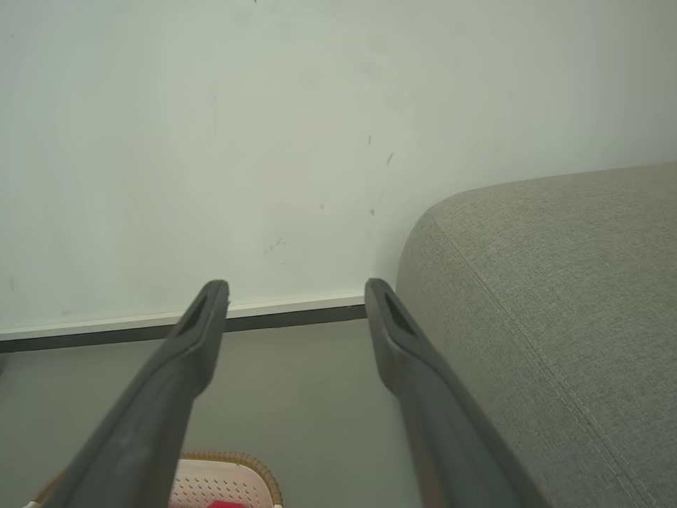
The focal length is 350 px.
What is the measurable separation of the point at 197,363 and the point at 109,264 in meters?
0.70

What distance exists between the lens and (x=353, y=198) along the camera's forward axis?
0.62 m

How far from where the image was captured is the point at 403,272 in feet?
1.68

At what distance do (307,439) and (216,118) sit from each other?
21.09 inches

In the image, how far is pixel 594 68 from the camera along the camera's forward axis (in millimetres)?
542

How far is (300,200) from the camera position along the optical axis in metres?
0.61

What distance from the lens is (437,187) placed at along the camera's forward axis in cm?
61.8

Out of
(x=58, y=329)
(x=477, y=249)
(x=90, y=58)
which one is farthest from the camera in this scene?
(x=58, y=329)

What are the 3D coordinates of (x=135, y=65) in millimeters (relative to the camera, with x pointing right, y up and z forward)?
(-296, 277, 483)

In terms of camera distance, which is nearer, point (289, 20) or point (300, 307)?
point (289, 20)

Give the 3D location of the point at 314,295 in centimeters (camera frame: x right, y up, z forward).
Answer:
(-5.0, -8.9, 71.1)

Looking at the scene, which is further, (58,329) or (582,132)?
(58,329)

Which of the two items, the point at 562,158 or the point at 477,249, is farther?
the point at 562,158

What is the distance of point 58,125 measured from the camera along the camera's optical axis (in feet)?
1.67

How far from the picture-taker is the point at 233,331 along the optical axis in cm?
74.3

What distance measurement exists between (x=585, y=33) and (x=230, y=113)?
53.1cm

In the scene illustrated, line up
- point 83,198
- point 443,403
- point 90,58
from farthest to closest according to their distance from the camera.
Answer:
point 83,198
point 90,58
point 443,403

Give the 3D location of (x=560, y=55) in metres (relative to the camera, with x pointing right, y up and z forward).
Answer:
(0.324, 0.290, 0.530)

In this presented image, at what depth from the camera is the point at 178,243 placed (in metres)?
0.63

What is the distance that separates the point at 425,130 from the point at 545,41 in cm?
19.8

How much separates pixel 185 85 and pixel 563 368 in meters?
0.57

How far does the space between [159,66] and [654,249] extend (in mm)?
624

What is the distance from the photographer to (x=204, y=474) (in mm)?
382
